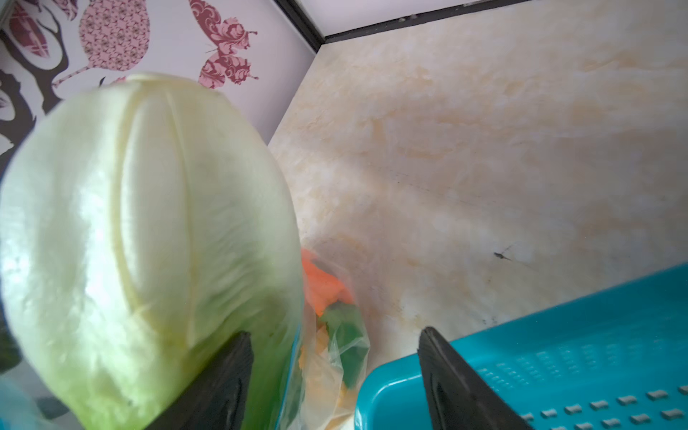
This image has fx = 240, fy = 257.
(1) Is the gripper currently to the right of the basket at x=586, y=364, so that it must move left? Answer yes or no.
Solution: no
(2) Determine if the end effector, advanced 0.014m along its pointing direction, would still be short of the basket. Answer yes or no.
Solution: yes
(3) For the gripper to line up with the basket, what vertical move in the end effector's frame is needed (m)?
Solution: down: 0.068m
